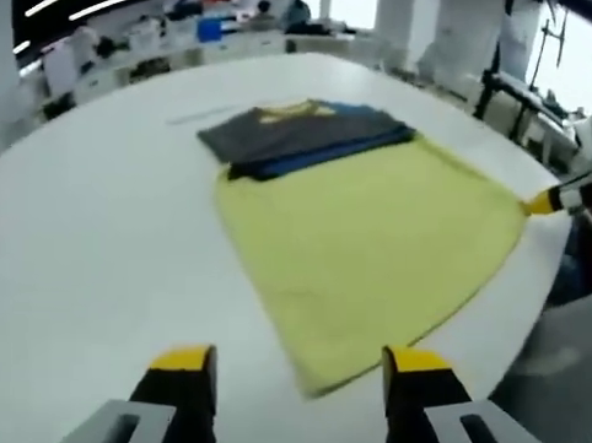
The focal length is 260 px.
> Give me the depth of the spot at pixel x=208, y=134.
Depth: 373 millimeters.
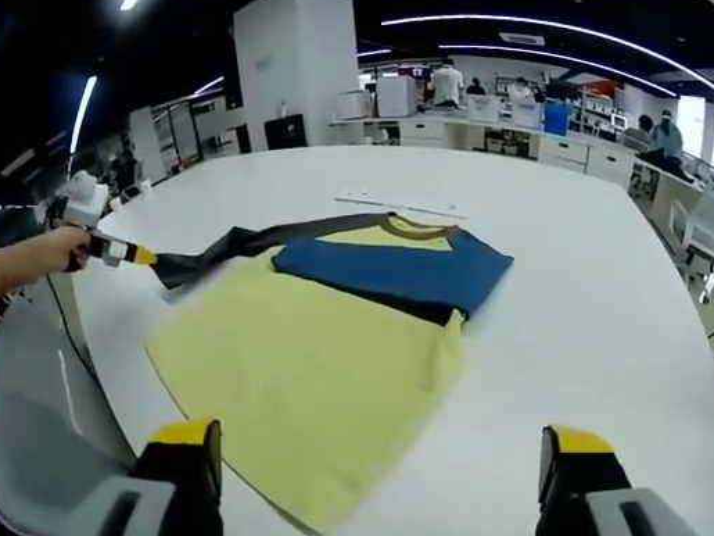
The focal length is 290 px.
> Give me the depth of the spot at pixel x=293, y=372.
Depth: 255 millimeters.
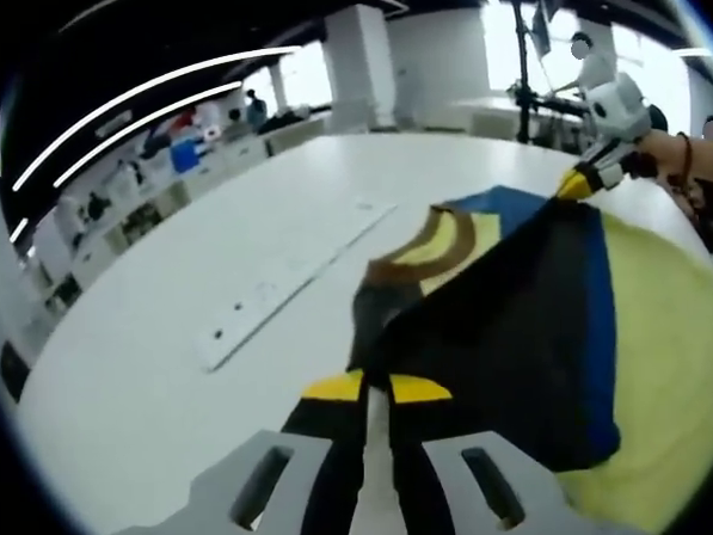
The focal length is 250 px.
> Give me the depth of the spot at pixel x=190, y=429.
Depth: 126 millimeters.
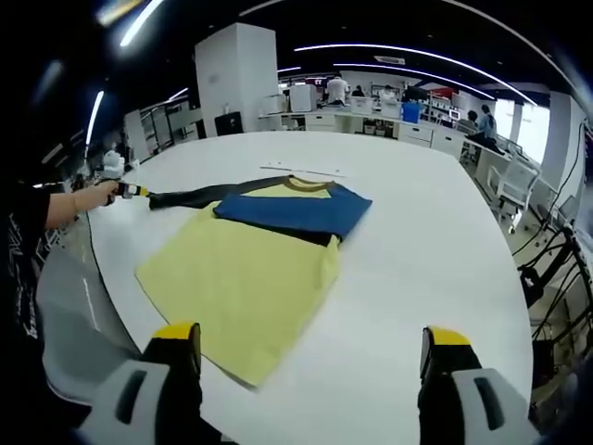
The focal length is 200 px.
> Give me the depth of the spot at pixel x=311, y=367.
Depth: 169 millimeters.
